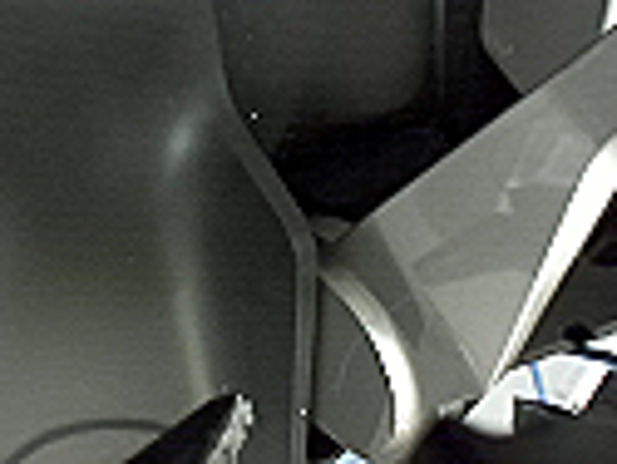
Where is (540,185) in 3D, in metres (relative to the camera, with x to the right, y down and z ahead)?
(0.064, -0.013, 0.124)

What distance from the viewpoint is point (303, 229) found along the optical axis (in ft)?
0.544

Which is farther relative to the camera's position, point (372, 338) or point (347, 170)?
point (347, 170)

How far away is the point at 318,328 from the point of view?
197mm

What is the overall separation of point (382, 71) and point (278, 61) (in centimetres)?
8.0

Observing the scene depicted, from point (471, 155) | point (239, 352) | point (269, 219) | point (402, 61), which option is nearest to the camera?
point (471, 155)

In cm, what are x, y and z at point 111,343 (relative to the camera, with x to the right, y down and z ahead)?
(-7.8, 4.4, 17.0)

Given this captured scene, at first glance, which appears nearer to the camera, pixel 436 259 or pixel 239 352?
pixel 436 259

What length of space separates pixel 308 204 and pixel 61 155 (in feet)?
0.349

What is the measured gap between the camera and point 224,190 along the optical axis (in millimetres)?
168

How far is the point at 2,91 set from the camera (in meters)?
0.125

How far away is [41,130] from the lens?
0.134 m

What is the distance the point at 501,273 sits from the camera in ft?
0.459

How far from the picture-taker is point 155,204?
164 millimetres

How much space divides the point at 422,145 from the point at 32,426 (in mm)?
240

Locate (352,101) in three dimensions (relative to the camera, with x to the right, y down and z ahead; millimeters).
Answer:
(26, -76, 260)

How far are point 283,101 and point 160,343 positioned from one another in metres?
0.131

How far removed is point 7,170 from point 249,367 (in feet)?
0.417

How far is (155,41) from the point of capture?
149 millimetres

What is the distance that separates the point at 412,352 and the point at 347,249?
47 millimetres

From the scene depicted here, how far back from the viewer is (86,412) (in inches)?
6.77

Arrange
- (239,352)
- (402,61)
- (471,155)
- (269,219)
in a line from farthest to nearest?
(402,61) → (239,352) → (269,219) → (471,155)
